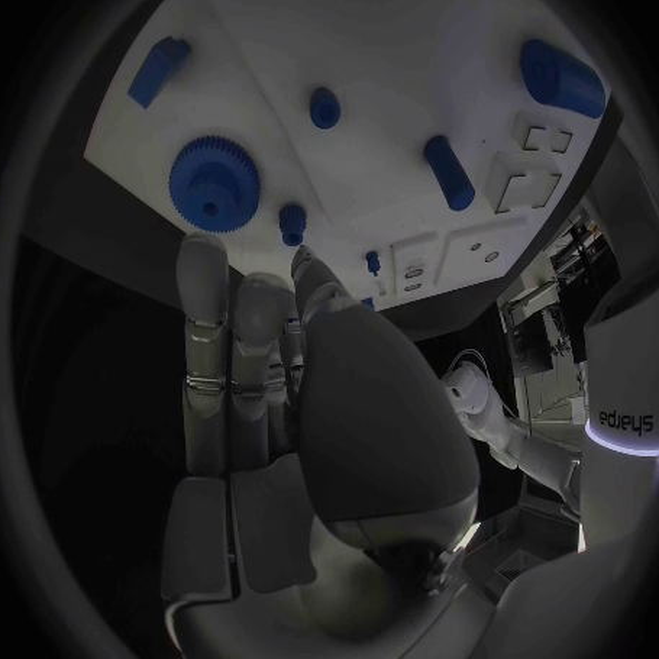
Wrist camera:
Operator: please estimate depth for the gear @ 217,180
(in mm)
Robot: Around 88 mm.
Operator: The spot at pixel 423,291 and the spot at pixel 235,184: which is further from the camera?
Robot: The spot at pixel 423,291.
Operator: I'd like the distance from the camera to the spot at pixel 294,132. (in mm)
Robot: 80 mm from the camera.
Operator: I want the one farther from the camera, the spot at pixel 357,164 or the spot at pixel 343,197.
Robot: The spot at pixel 343,197 is deeper.
